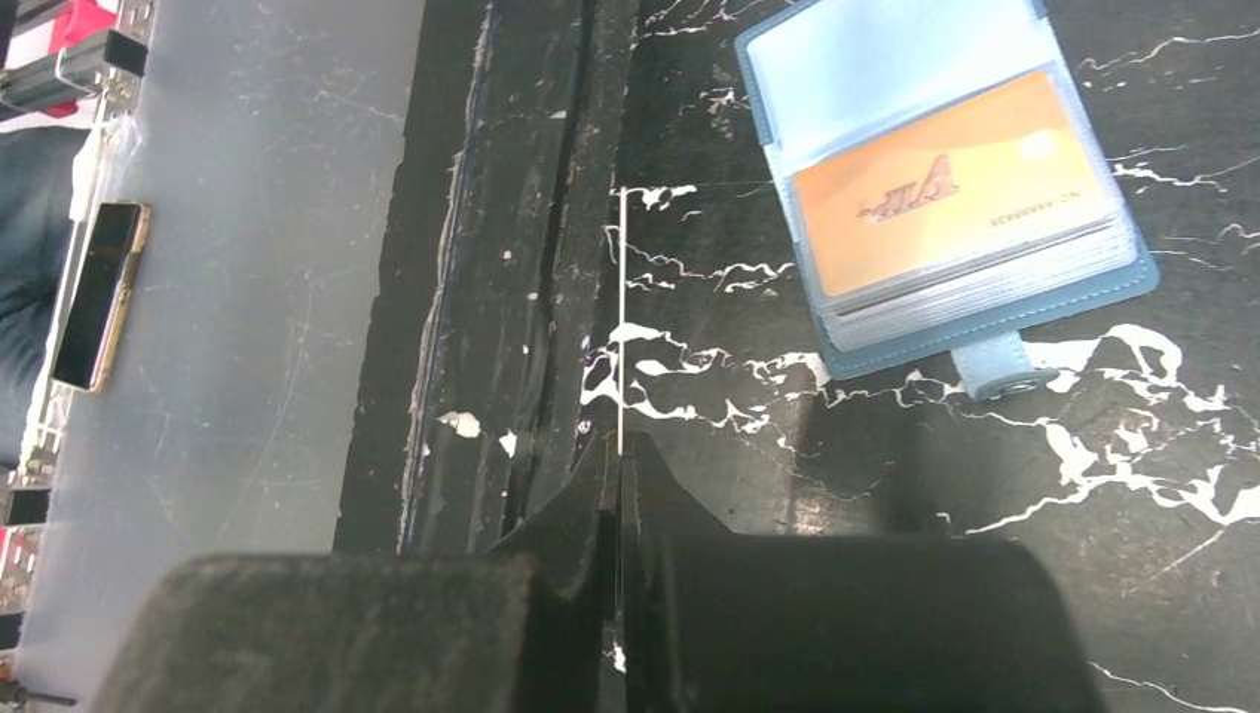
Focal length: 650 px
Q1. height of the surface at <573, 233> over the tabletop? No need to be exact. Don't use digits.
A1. Zero centimetres

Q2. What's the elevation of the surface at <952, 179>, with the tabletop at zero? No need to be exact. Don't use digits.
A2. Two centimetres

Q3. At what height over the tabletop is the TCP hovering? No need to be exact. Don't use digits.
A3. Twelve centimetres

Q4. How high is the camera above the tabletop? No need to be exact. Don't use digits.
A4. Twenty-five centimetres

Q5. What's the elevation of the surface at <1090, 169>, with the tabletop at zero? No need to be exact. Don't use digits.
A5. Two centimetres

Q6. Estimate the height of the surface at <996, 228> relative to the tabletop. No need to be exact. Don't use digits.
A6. Two centimetres

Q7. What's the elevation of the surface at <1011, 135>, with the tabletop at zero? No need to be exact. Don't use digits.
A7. Two centimetres

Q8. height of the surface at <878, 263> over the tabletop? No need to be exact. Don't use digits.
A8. Two centimetres

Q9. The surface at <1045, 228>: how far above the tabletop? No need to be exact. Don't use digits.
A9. Two centimetres

